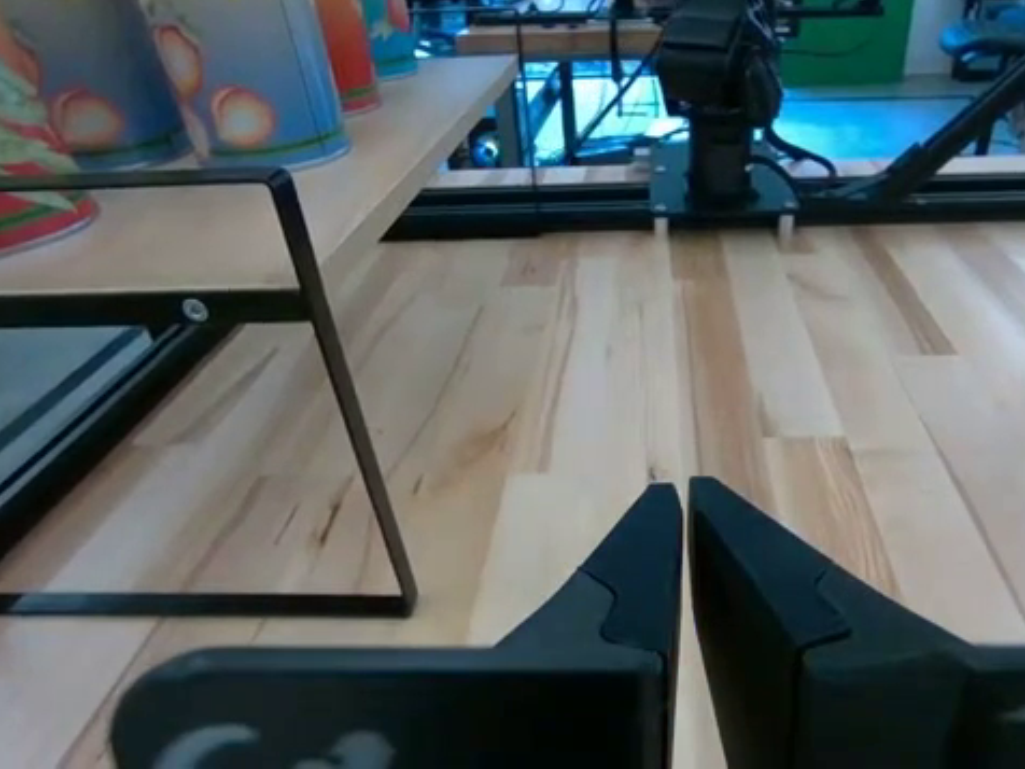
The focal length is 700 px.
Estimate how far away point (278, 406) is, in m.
0.41
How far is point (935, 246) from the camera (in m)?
0.57
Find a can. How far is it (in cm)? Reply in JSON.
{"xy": [242, 44], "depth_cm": 27.0}
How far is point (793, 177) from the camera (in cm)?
63.6
